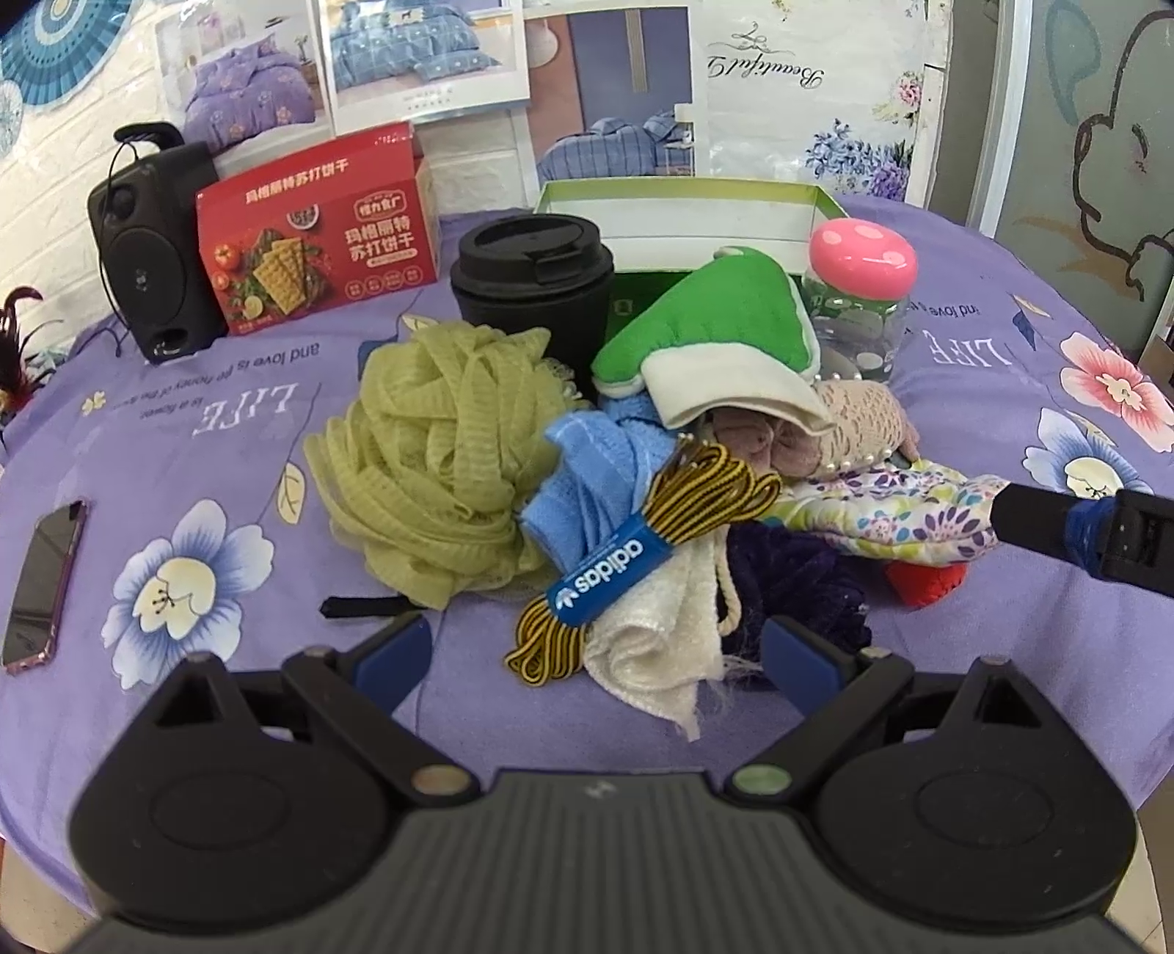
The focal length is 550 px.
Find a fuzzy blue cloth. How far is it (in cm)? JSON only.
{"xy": [613, 448], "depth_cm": 19.1}
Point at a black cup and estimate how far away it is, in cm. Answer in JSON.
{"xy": [523, 273], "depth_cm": 24.1}
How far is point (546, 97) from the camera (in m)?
0.465
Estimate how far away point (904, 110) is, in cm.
48.4
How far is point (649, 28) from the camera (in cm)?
39.3
